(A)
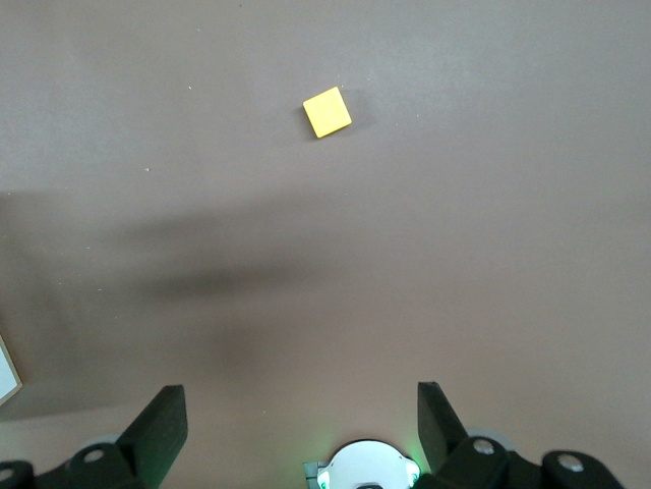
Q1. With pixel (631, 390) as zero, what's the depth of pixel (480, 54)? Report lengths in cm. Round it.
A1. -14

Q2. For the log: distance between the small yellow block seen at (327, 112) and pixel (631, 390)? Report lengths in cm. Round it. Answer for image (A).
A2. 69

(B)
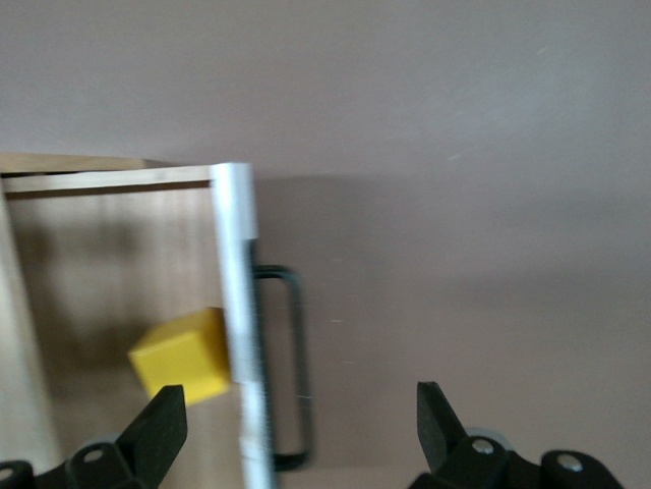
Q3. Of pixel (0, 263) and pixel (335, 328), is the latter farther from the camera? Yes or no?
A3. Yes

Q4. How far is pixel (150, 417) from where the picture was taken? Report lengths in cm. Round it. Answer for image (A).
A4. 12

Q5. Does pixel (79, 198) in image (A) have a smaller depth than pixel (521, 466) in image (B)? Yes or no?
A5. No

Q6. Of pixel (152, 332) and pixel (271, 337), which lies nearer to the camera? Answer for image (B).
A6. pixel (152, 332)

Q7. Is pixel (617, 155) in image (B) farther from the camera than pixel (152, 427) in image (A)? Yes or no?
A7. Yes

